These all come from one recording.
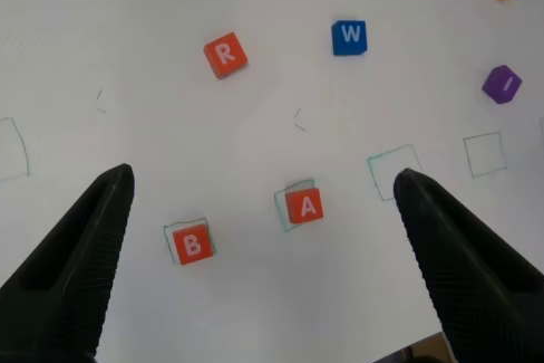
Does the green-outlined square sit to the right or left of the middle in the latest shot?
left
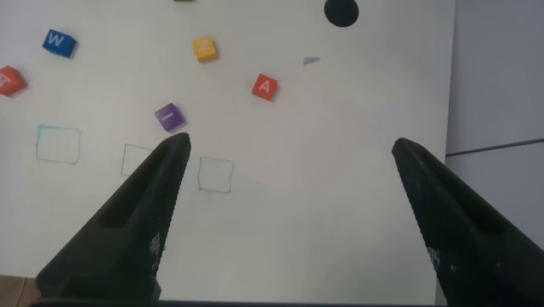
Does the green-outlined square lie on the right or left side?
left
